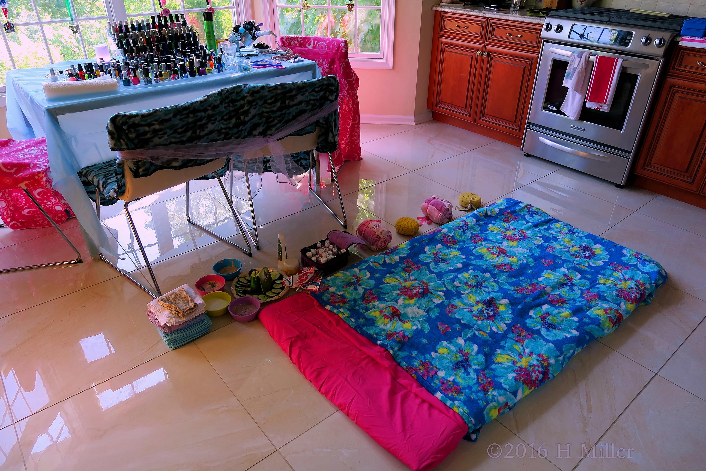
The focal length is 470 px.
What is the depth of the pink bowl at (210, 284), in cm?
220.9
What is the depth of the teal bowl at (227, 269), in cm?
230.9
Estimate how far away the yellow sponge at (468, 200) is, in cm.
286.3
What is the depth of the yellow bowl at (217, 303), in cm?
208.6
